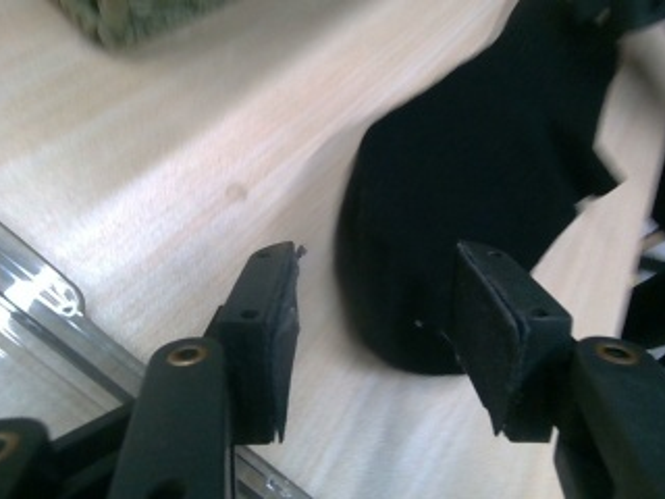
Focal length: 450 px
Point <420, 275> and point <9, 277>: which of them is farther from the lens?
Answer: point <420, 275>
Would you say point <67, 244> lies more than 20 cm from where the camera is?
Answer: no
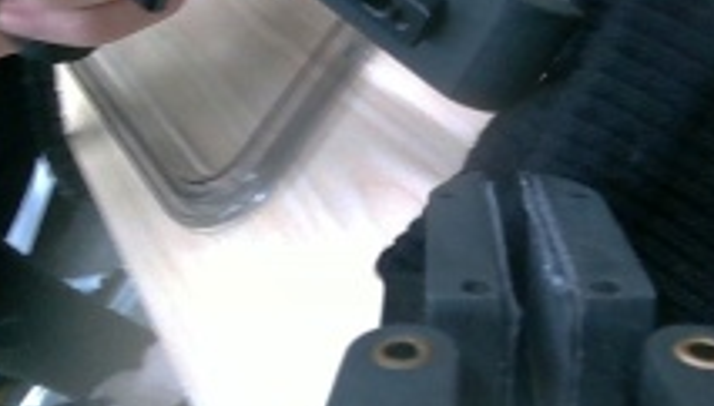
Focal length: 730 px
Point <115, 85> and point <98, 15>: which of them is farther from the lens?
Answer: point <115, 85>
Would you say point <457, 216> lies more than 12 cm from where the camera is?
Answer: no
